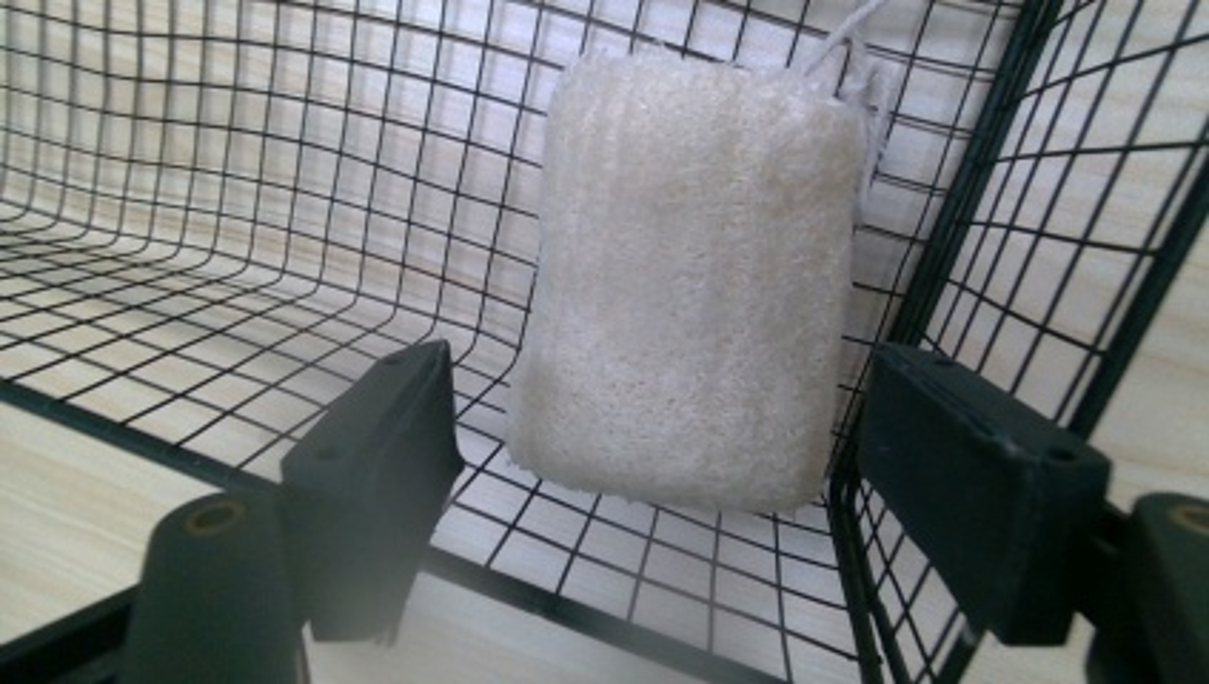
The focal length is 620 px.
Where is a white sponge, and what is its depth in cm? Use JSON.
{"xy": [691, 269], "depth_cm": 9.9}
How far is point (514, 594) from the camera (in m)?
0.101
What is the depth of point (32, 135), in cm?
20.7
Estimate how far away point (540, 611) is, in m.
0.101
